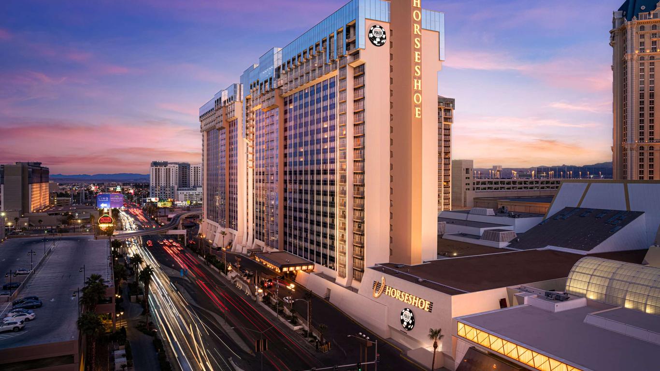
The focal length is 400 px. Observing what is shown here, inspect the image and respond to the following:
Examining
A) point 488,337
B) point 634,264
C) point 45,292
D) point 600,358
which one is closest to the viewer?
point 600,358

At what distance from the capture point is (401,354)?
64.3 metres

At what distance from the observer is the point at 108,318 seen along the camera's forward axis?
74.2 meters

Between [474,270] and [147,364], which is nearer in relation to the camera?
[147,364]

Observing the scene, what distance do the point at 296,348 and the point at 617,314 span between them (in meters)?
46.7

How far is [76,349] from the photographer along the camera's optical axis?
48.6 metres

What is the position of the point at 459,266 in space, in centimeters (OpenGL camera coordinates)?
(2520, -1578, -7875)

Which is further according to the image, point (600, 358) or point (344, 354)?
point (344, 354)

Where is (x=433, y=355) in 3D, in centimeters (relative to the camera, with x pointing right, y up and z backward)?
(1470, -2415, -5728)

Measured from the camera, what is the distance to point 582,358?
41750mm

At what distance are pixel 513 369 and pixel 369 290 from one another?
33.5 m

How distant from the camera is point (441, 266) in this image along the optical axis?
79.1 meters

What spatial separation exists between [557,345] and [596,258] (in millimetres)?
28385

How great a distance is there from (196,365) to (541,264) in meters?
66.0

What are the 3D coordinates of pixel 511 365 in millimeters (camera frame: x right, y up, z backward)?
(21308, -21138, -47312)

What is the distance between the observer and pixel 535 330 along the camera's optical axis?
49438 millimetres

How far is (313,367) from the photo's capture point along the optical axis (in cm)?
5825

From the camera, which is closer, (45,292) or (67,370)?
(67,370)

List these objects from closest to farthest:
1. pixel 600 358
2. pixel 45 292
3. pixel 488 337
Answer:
pixel 600 358 < pixel 488 337 < pixel 45 292

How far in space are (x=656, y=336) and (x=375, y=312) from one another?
4115cm

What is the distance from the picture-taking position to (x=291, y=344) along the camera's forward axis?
69.0 metres

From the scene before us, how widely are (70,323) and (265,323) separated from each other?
33.5 m

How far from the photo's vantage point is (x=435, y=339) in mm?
56406
